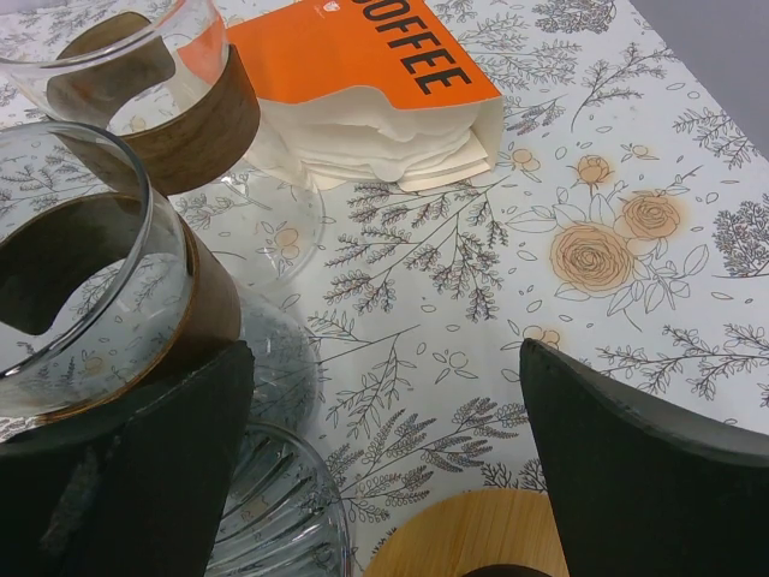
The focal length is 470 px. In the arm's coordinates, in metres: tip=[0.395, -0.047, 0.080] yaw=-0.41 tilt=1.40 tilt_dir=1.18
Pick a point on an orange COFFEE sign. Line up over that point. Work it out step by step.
Orange COFFEE sign: at (314, 48)
Spot straight below the gripper: (402, 413)
Offset right in the picture ≈ -0.035 m
Offset up in the picture ≈ 0.167 m
Picture right, in the arm's axes = (cos(yaw), sin(yaw)) = (cos(-0.41), sin(-0.41)) = (0.917, -0.399)
Picture up, in the arm's axes = (-sin(yaw), cos(yaw)) = (0.399, 0.917)
Move = offset right × picture right + offset up × picture up = -0.035 × (0.917, -0.399) + 0.167 × (0.399, 0.917) = (0.035, 0.167) m
Target = tip + move = (0.395, -0.047) + (0.035, 0.167) = (0.430, 0.120) m
Length of the move = √(0.035² + 0.167²) = 0.171 m
Lined up before moving (within 0.02 m)? 0.171 ≥ 0.02, so no
